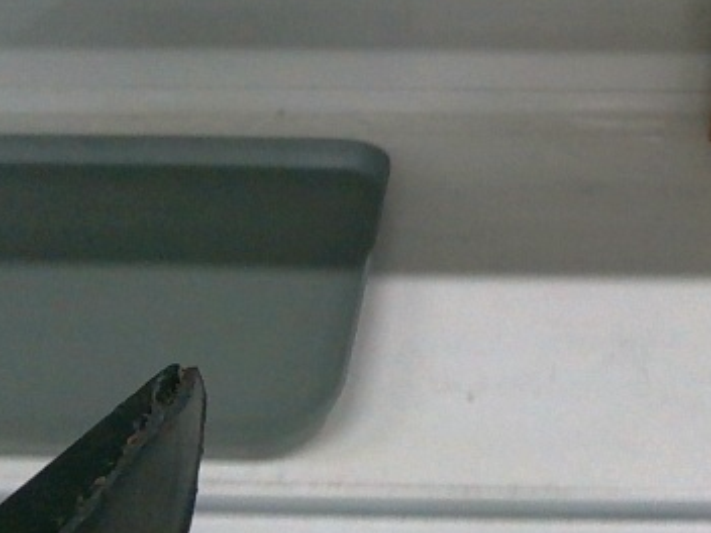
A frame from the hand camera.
How far does the hand need to go straight ahead to be even with the shelf lip @ (600, 531)?
A: 19.4 centimetres B: 10.7 centimetres

B: 10.7 centimetres

Identify whether the shelf lip @ (600, 531) is left or right of the gripper in the image.
A: left B: right

B: right

Up or down relative to the camera picture to get the arm pointing at the shelf lip @ (600, 531)?
A: up B: down

B: down

